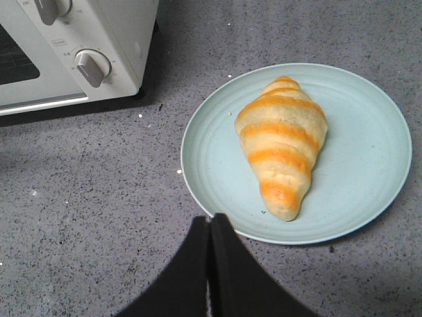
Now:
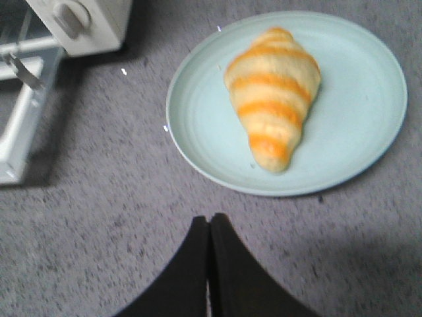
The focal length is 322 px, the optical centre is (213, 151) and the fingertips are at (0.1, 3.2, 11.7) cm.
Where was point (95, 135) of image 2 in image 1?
[111, 177]
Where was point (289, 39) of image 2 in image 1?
[297, 88]
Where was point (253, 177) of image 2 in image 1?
[264, 225]
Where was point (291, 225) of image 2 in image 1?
[302, 275]
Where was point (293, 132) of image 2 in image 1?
[303, 180]
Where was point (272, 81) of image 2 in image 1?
[281, 130]
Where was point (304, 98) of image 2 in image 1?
[312, 147]
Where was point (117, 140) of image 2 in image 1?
[132, 183]
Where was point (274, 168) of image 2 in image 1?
[285, 216]
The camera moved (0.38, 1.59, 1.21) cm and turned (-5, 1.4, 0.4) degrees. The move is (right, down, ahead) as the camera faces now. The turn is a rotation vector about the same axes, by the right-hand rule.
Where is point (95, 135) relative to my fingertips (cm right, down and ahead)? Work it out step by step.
Same point in image 1: (111, 177)
Lens distortion: small
Without the rotation = (111, 177) rotated by (5, -1.4, -0.4) degrees = (103, 150)
Shift in y = 150 - 135 = 15 px
Pixels from centre = 150 - 151 = -1 px
Depth = (focal length × move down - pixels from centre × move ahead) / shift = (322 × 1.59 - (-1) × 1.21) / 15 = (511.98 - (-1.21)) / 15 = 513.19 / 15 = 34.2 cm
Right of the camera = (x - centre x) × depth / focal length = (95 - 213) × 34.2 / 322 = -12.5 cm
Down from the camera = (y - centre y) × depth / focal length = (135 - 151) × 34.2 / 322 = -1.7 cm
From the fingertips = (right, down, depth) - fingertips = (-12.5, -1.7, 34.2) - (0.1, 3.2, 11.7) = (-12.6, -4.9, 22.5) cm
Would closing now pinch that exact spot? no
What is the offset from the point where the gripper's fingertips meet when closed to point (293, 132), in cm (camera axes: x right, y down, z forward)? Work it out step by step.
Same point in image 1: (303, 180)
Lens distortion: small
Without the rotation = (303, 180) rotated by (5, -1.4, -0.4) degrees = (294, 151)
Shift in y = 151 - 132 = 19 px
Pixels from centre = 151 - 151 = 0 px
Depth = (focal length × move down - pixels from centre × move ahead) / shift = (322 × 1.59 - 0 × 1.21) / 19 = (511.98 - 0) / 19 = 511.98 / 19 = 26.9 cm
Right of the camera = (x - centre x) × depth / focal length = (293 - 213) × 26.9 / 322 = 6.7 cm
Down from the camera = (y - centre y) × depth / focal length = (132 - 151) × 26.9 / 322 = -1.6 cm
From the fingertips = (right, down, depth) - fingertips = (6.7, -1.6, 26.9) - (0.1, 3.2, 11.7) = (6.6, -4.8, 15.2) cm
Would closing now pinch that exact spot? no
